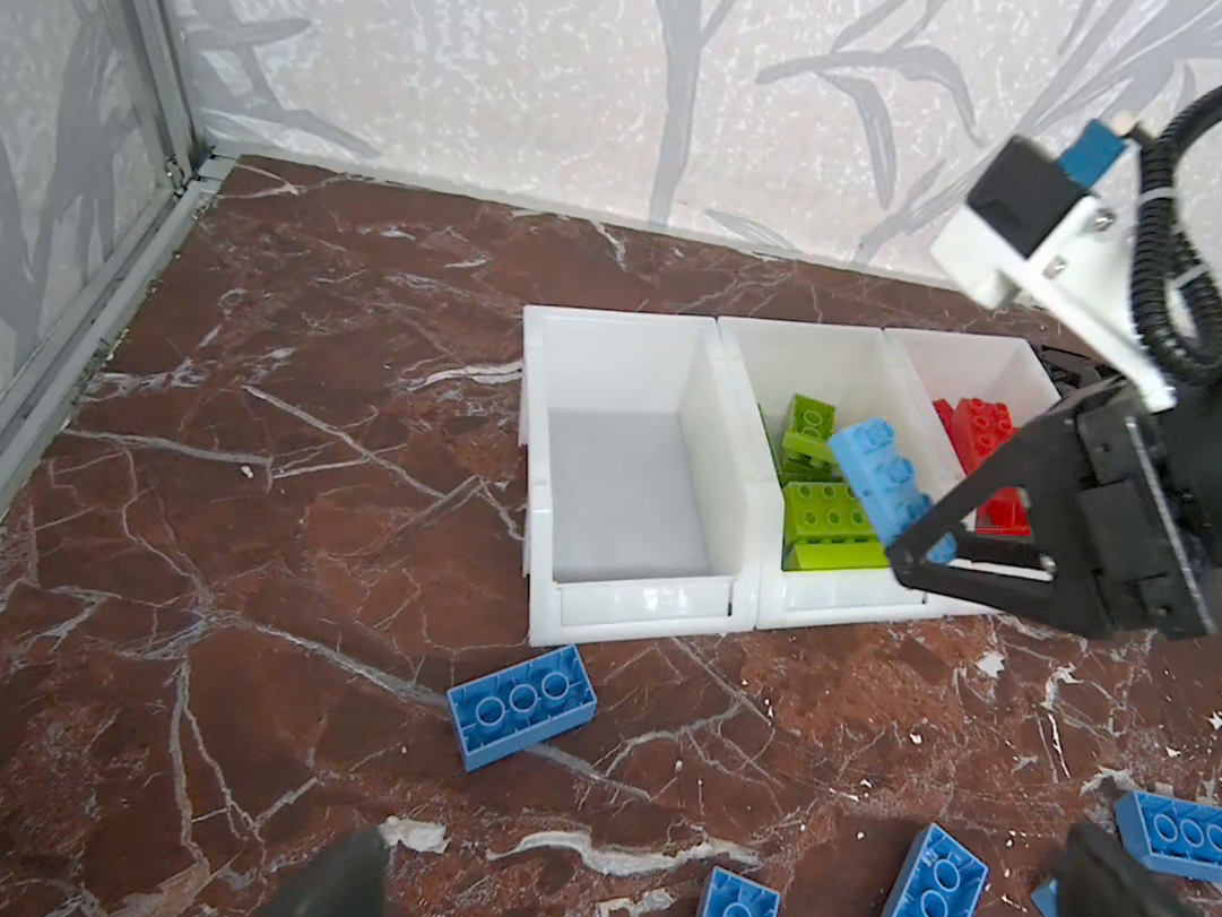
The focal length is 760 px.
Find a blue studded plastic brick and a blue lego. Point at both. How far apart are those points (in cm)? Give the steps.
Blue studded plastic brick: at (938, 888), depth ≈ 35.9 cm
Blue lego: at (523, 704), depth ≈ 37.3 cm
Gap in the image plane ≈ 21.4 cm
Depth gap = 37.3 − 35.9 = 1.4 cm
Total distance = √(gap in the image plane² + depth gap²) = √(21.4² + 1.4²) = 21.4 cm
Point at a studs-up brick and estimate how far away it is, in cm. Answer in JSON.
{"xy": [877, 468], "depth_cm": 30.1}
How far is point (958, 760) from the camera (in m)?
0.425
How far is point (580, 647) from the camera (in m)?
0.412
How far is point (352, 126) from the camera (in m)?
0.632
